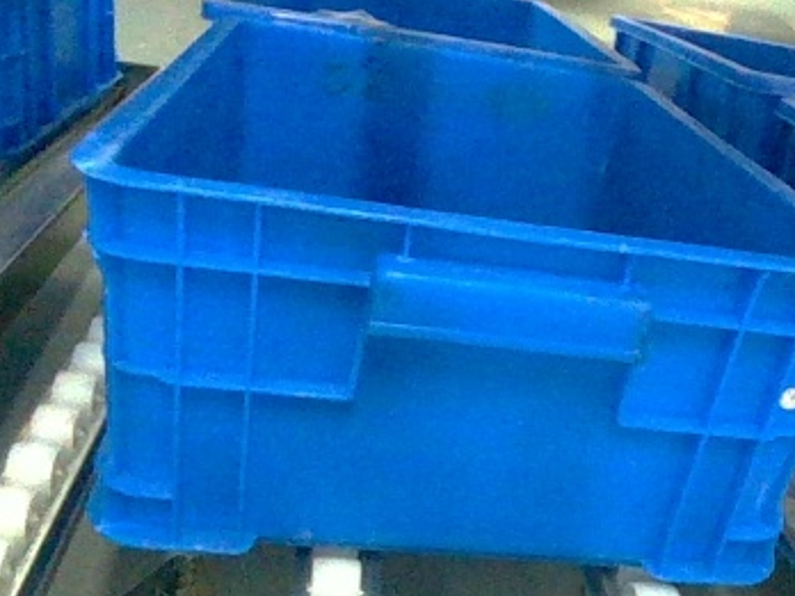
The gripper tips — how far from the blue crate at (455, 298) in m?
~0.234 meters
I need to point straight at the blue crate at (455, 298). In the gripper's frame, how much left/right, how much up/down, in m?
left 0.021 meters, then down 0.072 meters
